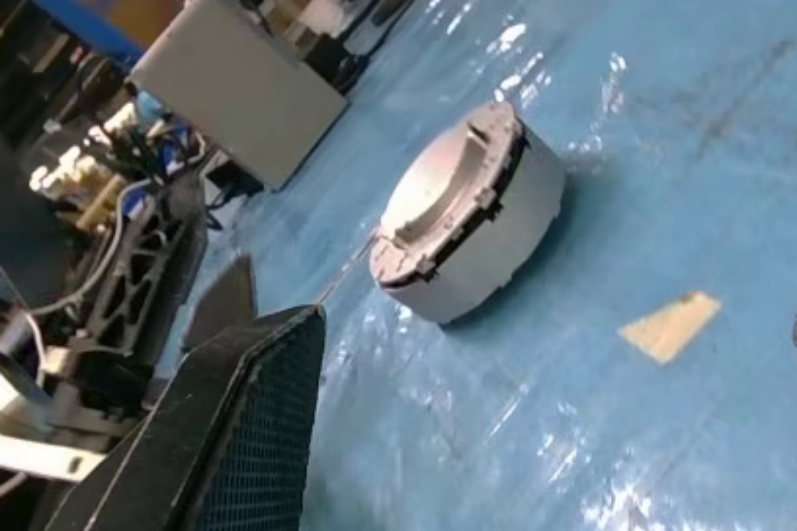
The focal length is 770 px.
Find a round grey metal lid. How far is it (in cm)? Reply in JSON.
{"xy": [446, 186], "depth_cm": 29.8}
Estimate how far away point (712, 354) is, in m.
0.213
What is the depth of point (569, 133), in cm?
36.3
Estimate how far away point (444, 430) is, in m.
0.287
